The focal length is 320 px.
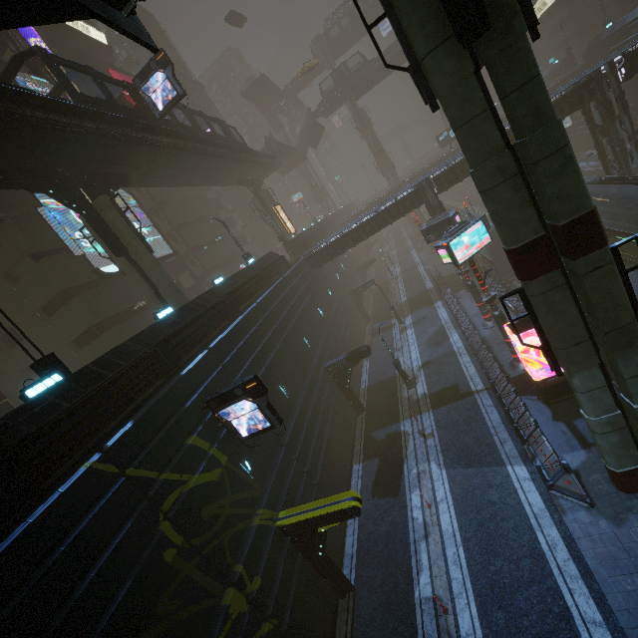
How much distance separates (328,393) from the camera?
22.3 meters

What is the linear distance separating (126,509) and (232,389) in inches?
175

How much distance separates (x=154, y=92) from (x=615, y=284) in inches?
977

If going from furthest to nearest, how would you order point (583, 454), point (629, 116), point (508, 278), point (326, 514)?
1. point (508, 278)
2. point (629, 116)
3. point (583, 454)
4. point (326, 514)

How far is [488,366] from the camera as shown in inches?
810

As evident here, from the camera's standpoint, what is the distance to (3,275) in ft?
72.3

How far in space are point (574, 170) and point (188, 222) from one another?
129ft

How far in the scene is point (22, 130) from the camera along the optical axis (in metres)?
12.8

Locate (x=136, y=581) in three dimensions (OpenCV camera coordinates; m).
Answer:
(-4.61, 6.62, 8.04)

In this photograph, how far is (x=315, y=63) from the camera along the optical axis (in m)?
50.2

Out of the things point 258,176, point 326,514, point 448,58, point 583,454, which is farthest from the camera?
point 258,176

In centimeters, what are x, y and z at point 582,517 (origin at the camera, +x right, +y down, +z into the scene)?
(954, 719, 1154)

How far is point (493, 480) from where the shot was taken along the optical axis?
1452 centimetres

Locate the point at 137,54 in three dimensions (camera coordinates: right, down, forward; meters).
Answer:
(-26.66, -38.79, 46.75)

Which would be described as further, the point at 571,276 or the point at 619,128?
the point at 619,128

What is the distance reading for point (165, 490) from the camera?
9.70 meters

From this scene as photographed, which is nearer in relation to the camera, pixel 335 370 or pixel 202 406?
pixel 202 406

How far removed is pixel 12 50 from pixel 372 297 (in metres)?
44.4

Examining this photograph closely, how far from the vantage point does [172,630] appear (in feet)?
27.6

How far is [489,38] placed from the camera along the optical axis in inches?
289

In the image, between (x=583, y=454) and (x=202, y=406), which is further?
(x=583, y=454)

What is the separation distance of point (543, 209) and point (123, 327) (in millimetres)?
25535

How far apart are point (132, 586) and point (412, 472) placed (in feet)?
45.2
